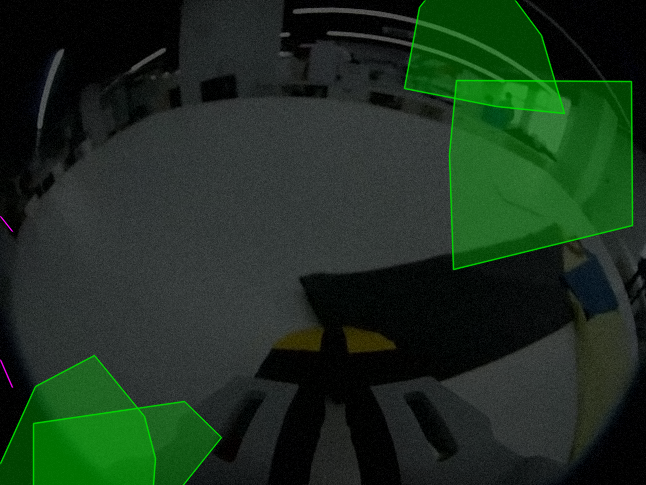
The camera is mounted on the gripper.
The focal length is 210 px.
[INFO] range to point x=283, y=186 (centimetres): 23.9
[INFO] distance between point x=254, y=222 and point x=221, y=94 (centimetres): 217.7
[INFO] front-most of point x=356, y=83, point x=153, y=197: point x=153, y=197
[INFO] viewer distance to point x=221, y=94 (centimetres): 154.0
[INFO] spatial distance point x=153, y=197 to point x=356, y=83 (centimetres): 202.2
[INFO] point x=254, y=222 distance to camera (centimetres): 19.0
